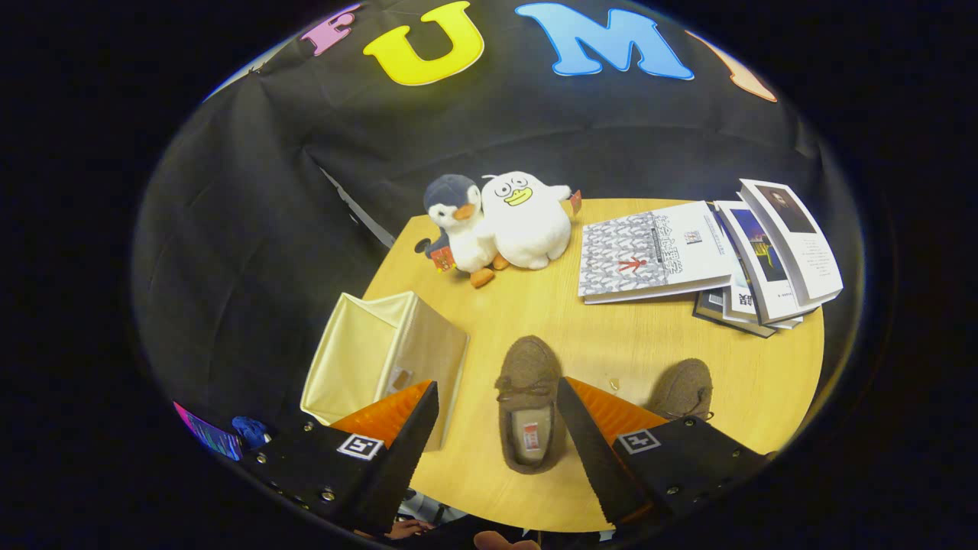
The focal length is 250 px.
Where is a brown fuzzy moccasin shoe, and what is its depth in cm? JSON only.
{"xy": [531, 422], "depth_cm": 26.9}
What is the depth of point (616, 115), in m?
0.380
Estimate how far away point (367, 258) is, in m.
1.003
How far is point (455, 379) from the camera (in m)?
0.393
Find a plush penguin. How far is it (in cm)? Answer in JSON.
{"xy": [528, 222], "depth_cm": 39.9}
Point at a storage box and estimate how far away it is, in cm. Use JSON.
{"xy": [392, 346], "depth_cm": 27.5}
